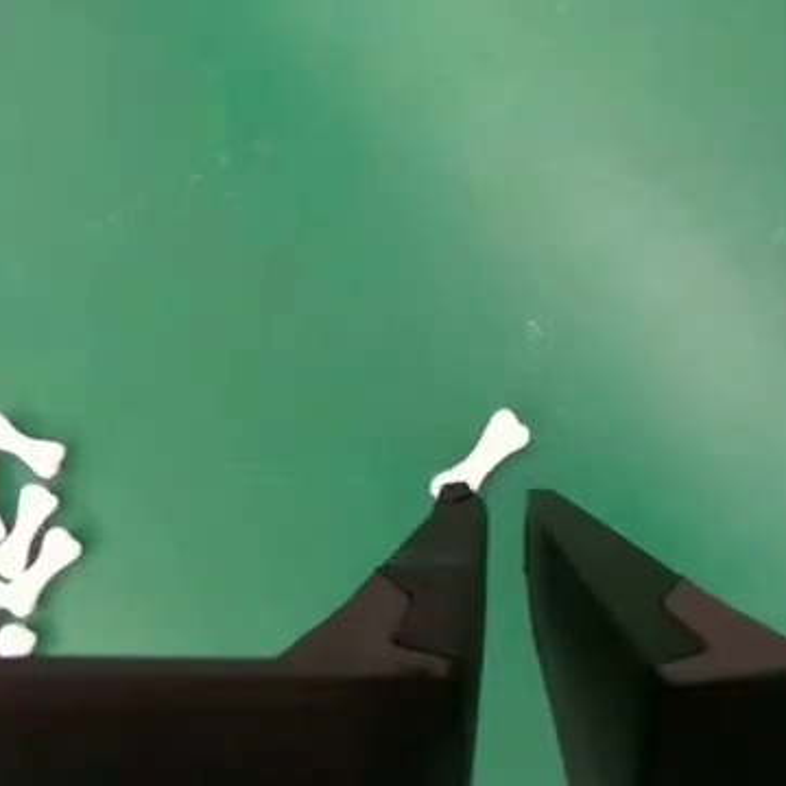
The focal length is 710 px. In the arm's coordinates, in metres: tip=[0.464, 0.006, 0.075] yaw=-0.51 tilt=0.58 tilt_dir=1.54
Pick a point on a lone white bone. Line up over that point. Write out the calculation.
Lone white bone: at (483, 453)
Spot straight below the gripper: (555, 511)
Offset right in the picture ≈ -0.017 m
Offset up in the picture ≈ 0.014 m
Picture right, in the arm's axes = (cos(yaw), sin(yaw)) = (cos(-0.51), sin(-0.51)) = (0.873, -0.488)
Picture up, in the arm's axes = (-sin(yaw), cos(yaw)) = (0.488, 0.873)
Move = offset right × picture right + offset up × picture up = -0.017 × (0.873, -0.488) + 0.014 × (0.488, 0.873) = (-0.008, 0.021) m
New position = tip + move = (0.464, 0.006) + (-0.008, 0.021) = (0.456, 0.027) m
Length of the move = √((-0.008)² + 0.021²) = 0.022 m
Lined up already (within 0.02 m)? 0.022 ≥ 0.02, so no
